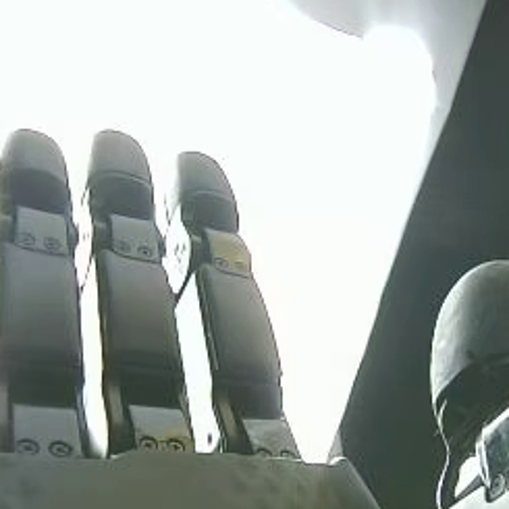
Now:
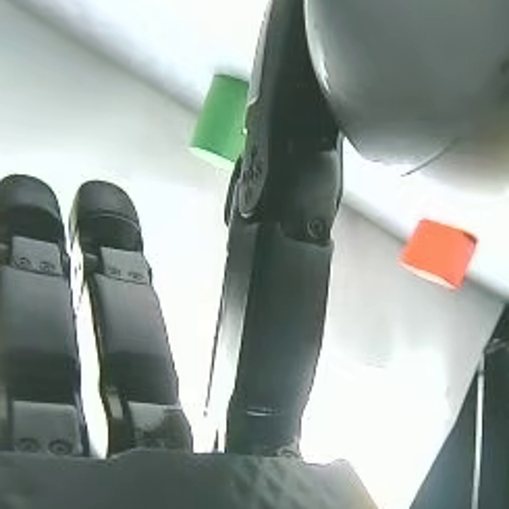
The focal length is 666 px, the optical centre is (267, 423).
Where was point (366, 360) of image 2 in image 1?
[337, 27]
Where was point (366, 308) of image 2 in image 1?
out of view
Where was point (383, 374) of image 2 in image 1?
[359, 49]
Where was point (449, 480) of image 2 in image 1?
[452, 186]
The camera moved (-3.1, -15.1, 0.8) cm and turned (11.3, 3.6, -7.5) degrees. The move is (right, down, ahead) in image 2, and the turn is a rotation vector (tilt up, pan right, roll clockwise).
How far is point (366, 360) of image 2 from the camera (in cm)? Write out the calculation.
Match in image 1: (337, 27)
Lens distortion: too large to triangulate
Estimated depth: about 59.2 cm
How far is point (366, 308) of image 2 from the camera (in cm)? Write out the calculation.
Match in image 1: out of view, so can't triangulate
Estimated depth: about 56.9 cm
